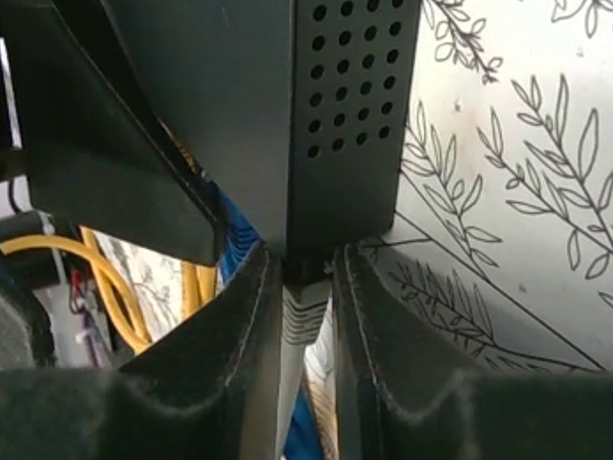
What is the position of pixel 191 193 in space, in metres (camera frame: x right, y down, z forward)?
(-0.028, -0.009, 0.167)

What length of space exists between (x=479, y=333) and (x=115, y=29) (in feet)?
0.407

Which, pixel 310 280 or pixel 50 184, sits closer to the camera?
pixel 310 280

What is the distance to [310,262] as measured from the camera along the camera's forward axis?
0.459 ft

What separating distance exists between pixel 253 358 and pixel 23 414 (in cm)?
5.2

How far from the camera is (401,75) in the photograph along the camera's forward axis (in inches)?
4.71

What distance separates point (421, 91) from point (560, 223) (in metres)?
0.034

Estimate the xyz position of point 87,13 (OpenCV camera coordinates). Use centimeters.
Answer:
(-5.8, -5.7, 17.9)

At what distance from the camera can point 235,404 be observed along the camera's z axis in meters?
0.067

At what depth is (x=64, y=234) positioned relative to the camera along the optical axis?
1.665ft

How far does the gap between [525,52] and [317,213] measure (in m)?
0.050

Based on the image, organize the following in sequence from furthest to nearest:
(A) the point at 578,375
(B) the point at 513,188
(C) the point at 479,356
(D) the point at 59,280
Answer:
(D) the point at 59,280 > (C) the point at 479,356 > (B) the point at 513,188 > (A) the point at 578,375

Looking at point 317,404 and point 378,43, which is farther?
point 317,404

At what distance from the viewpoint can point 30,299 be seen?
0.129 metres

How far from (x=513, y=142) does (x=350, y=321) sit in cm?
3.7

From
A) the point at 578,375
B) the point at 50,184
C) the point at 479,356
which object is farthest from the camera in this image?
the point at 50,184

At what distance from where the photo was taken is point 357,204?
0.437 feet

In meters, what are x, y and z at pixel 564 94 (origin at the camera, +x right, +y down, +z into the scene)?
(0.036, -0.019, 0.094)

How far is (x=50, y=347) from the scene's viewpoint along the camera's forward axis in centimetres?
13.1

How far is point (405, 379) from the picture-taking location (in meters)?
0.077

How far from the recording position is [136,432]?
0.141 feet

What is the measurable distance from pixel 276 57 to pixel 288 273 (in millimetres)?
46

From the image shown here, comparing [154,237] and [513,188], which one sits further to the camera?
[154,237]
